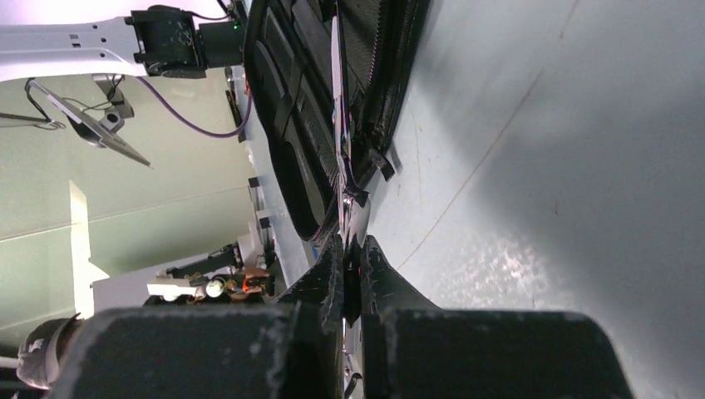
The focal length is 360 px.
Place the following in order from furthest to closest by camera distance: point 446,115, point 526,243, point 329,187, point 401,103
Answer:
point 329,187 > point 401,103 > point 446,115 > point 526,243

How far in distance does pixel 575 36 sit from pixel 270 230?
2.989ft

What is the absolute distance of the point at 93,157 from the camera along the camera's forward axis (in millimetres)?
1536

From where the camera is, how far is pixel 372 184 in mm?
219

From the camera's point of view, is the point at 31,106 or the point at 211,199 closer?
the point at 31,106

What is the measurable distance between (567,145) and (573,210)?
0.017 meters

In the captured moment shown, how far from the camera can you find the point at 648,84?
0.070 metres

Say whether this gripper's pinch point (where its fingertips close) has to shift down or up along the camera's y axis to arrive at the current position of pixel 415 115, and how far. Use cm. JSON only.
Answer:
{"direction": "up", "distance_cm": 5.4}

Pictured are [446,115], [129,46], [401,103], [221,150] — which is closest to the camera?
[446,115]

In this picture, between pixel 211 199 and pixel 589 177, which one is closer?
pixel 589 177

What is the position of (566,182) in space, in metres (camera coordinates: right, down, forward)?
(0.055, -0.005, 0.093)

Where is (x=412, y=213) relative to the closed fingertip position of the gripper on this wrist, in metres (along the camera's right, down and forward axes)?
(0.029, -0.011, 0.028)

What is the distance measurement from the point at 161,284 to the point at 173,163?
37.51 inches

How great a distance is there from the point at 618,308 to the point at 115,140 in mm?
1125

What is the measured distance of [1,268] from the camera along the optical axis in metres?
1.660

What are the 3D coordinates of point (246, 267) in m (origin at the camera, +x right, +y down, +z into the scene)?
(-0.331, 0.201, 1.083)

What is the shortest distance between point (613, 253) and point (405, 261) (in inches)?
4.78

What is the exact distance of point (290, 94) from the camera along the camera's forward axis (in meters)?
0.271

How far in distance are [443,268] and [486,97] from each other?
8.1 centimetres

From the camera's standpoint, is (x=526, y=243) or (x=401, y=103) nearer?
(x=526, y=243)

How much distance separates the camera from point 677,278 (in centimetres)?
7.4

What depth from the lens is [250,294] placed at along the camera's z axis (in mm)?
944

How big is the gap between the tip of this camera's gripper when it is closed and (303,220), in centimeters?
11.3

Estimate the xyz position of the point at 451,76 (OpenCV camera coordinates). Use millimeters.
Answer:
(34, -44, 126)

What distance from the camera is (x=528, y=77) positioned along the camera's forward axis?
0.096 m

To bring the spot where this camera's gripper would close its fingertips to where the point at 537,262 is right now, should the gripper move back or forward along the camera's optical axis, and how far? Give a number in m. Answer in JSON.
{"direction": "back", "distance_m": 0.041}

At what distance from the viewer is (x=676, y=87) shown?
0.066m
